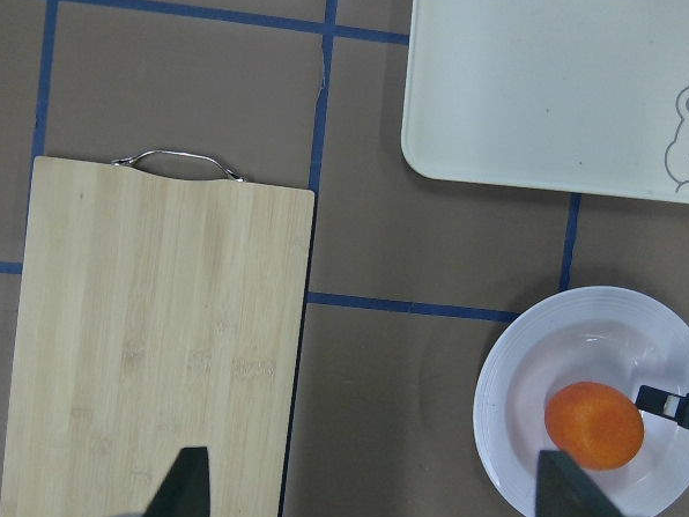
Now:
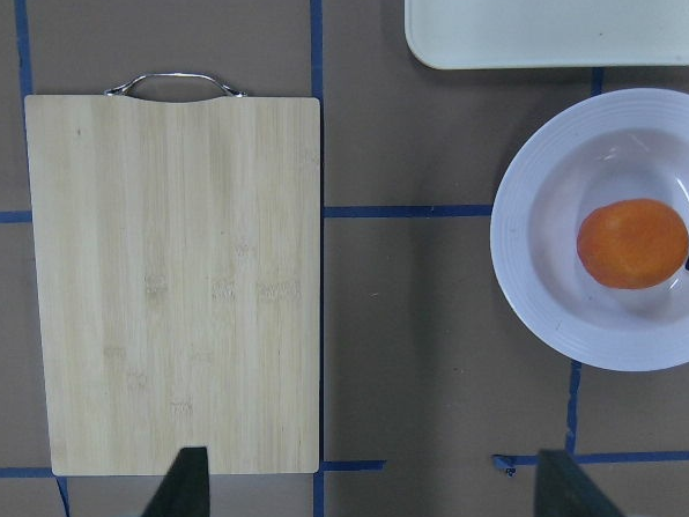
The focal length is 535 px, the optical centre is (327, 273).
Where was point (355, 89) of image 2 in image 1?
[349, 186]
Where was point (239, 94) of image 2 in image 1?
[240, 178]
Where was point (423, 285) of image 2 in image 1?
[396, 378]
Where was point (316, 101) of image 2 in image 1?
[311, 193]
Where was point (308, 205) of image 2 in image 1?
[292, 289]
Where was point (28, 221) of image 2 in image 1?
[17, 273]
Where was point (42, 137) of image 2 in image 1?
[45, 196]
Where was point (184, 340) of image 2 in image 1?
[153, 408]
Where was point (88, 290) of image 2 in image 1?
[65, 348]
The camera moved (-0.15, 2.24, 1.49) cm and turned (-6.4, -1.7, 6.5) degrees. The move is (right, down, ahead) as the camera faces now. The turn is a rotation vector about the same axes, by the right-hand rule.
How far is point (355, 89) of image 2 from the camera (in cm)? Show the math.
Match in image 1: (349, 186)
Lens distortion: small
Without the rotation = (349, 186) rotated by (6.4, 1.7, -6.5) degrees = (352, 120)
Disparity in y = 120 − 89 = 31 px
Pixels from centre = 120 − 273 = -153 px
Depth = (focal length × move down − pixels from centre × move ahead) ÷ disparity = (535 × 2.24 − (-153) × 1.49) ÷ 31 = (1198.4 − (-227.97)) ÷ 31 = 1426.37 ÷ 31 = 46.0 cm
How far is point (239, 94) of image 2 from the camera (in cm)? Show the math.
Match in image 1: (240, 178)
Lens distortion: small
Without the rotation = (240, 178) rotated by (6.4, 1.7, -6.5) degrees = (240, 125)
Disparity in y = 125 − 94 = 31 px
Pixels from centre = 125 − 273 = -148 px
Depth = (focal length × move down − pixels from centre × move ahead) ÷ disparity = (535 × 2.24 − (-148) × 1.49) ÷ 31 = (1198.4 − (-220.52)) ÷ 31 = 1418.92 ÷ 31 = 45.8 cm
